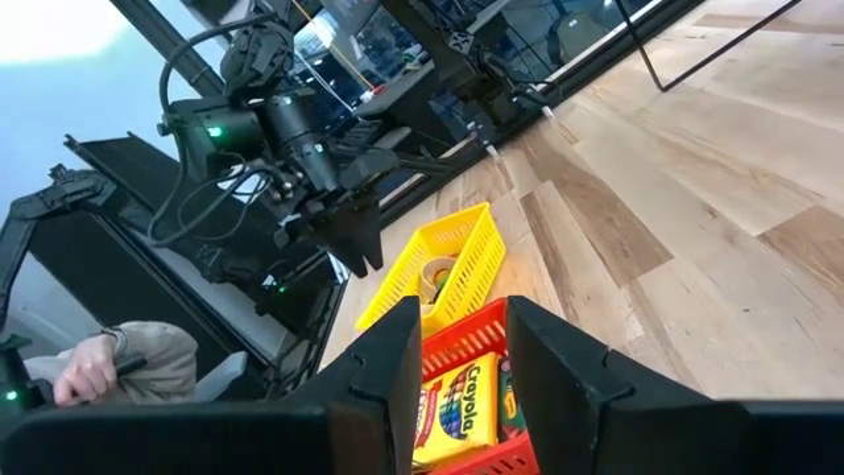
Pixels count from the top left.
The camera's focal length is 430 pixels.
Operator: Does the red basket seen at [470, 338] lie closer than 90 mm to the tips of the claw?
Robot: No
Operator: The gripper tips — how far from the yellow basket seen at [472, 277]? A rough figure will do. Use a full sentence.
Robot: The yellow basket seen at [472, 277] lies roughly 11 in from the fingertips.
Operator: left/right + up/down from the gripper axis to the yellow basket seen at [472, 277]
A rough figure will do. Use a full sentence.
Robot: To center the yellow basket seen at [472, 277] on the tool axis, the gripper moves 1 in to the right and 5 in down.
